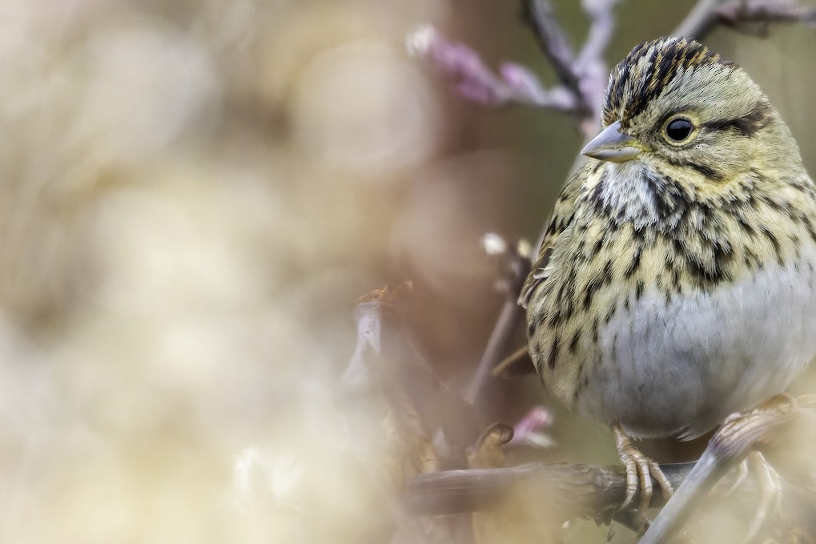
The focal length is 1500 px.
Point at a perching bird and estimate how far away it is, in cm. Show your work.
Position in the image: (681, 256)
Edges: (643, 506), (716, 57)
Size in the image = √((716 - 643)² + (506 - 57)²) = 455 px
True size ≈ 8.6 cm
Depth = focal length × true size / size in the image = 1500 × 8.6 / 455 = 28.4 cm
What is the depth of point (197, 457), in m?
0.25
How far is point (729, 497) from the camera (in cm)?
23.2
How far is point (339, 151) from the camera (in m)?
0.31
